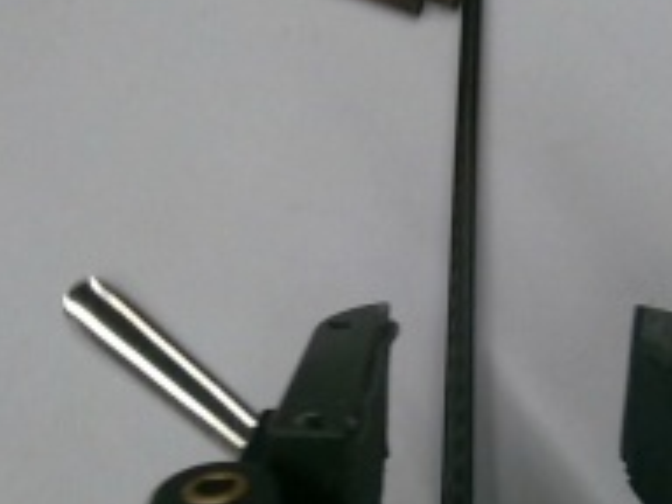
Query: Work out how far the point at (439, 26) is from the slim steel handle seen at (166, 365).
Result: 9.5 cm.
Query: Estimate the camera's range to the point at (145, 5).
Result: 19.3 cm.
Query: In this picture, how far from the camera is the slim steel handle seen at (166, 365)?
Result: 14.7 cm.
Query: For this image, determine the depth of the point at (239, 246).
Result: 15.7 cm.
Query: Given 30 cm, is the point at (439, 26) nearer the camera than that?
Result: Yes.
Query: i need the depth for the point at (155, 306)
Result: 15.4 cm.
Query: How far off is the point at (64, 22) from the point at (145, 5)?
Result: 2.0 cm.
